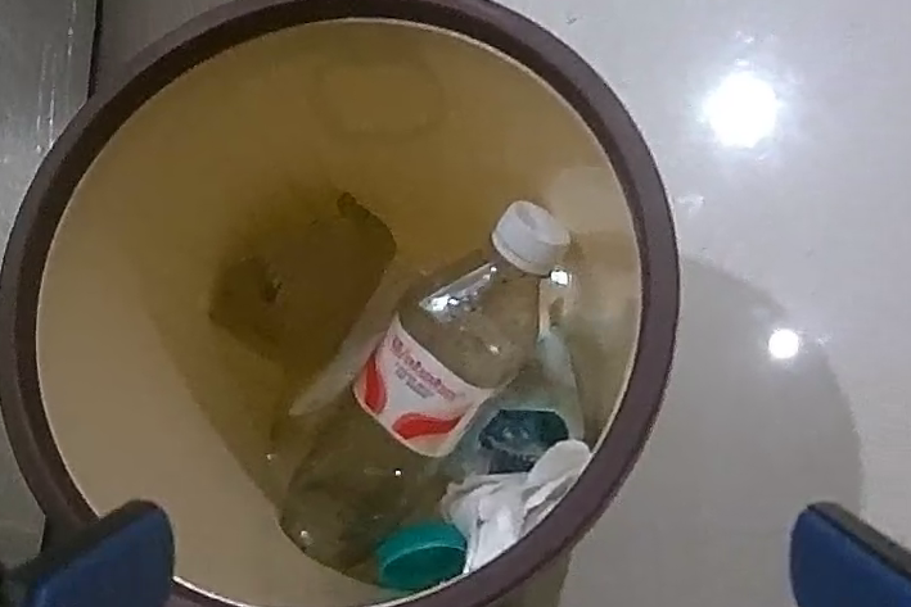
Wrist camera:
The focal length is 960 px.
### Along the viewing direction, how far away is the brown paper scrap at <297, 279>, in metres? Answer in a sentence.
The range from the camera to the brown paper scrap at <297, 279> is 0.469 m.

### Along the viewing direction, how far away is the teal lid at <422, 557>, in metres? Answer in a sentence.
The range from the camera to the teal lid at <422, 557> is 0.498 m.

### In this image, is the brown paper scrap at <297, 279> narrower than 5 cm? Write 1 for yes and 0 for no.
0

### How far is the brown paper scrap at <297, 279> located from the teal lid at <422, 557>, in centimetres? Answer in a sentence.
The real-world distance between the brown paper scrap at <297, 279> and the teal lid at <422, 557> is approximately 16.4 cm.

